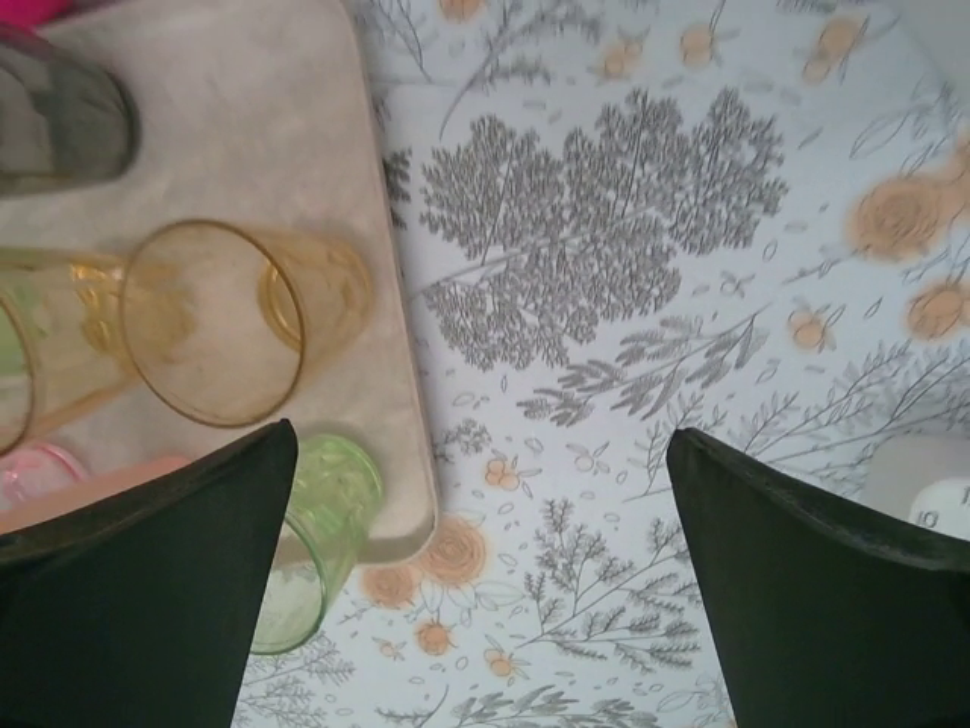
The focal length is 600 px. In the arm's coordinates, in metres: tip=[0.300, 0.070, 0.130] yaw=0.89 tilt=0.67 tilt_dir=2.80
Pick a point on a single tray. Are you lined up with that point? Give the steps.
Single tray: pixel (228, 91)
Going straight down, the gripper lands at: (554, 343)
Gap right in the picture ≈ -0.146 m
Gap up in the picture ≈ 0.108 m
Picture right, in the arm's axes = (cos(yaw), sin(yaw)) = (cos(0.89), sin(0.89)) = (0.629, 0.777)
Picture up, in the arm's axes = (-sin(yaw), cos(yaw)) = (-0.777, 0.629)
Move = gap right × picture right + gap up × picture up = -0.146 × (0.629, 0.777) + 0.108 × (-0.777, 0.629) = (-0.176, -0.046) m
Goal = tip + move = (0.300, 0.070) + (-0.176, -0.046) = (0.124, 0.024) m
Distance to move = √((-0.176)² + (-0.046)²) = 0.182 m
Lined up (within 0.02 m)? 0.182 ≥ 0.02, so no
